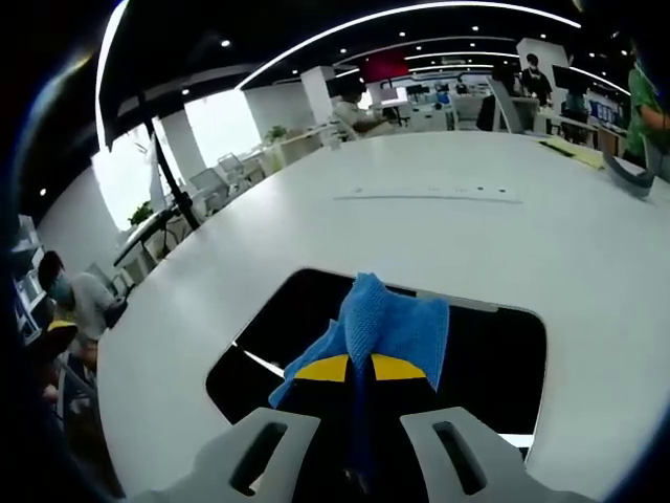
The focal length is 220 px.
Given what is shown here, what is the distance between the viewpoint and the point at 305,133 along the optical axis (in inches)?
129.91

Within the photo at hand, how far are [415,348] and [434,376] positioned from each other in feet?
0.07

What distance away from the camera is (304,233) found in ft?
0.99

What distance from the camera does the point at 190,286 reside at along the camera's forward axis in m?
0.29

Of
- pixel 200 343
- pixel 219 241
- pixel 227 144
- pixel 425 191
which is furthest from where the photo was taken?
pixel 227 144

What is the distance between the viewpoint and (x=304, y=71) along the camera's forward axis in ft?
14.07

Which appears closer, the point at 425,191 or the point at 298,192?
the point at 425,191

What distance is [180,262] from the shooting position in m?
0.39

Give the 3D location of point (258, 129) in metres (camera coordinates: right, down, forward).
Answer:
(-2.111, -3.008, 4.269)

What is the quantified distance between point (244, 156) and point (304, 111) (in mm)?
2696

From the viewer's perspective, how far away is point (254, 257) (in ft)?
0.96

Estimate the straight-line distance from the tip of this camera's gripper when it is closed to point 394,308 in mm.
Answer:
29

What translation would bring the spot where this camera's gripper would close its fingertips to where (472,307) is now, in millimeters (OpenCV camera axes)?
(77, -20, 7)

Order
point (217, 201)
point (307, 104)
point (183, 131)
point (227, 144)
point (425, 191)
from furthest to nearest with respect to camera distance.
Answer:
point (307, 104), point (227, 144), point (183, 131), point (217, 201), point (425, 191)

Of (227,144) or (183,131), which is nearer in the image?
(183,131)

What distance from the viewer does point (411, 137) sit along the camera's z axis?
2.242 ft

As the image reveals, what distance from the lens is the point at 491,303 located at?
132 millimetres

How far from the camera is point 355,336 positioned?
11.3 cm

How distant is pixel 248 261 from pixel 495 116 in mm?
1872

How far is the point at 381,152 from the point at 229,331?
581mm

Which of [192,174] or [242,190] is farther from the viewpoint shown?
[192,174]

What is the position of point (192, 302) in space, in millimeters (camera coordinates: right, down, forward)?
(-218, 64, 249)

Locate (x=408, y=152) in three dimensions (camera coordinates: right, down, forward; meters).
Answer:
(0.160, -0.273, 0.516)

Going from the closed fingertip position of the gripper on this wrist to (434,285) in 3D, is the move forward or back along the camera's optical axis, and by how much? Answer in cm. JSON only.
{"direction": "forward", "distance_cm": 4.1}

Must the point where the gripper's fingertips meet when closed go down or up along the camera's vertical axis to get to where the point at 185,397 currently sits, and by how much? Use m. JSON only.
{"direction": "down", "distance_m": 0.076}

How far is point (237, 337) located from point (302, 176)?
0.52m

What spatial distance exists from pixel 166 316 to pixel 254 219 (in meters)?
0.26
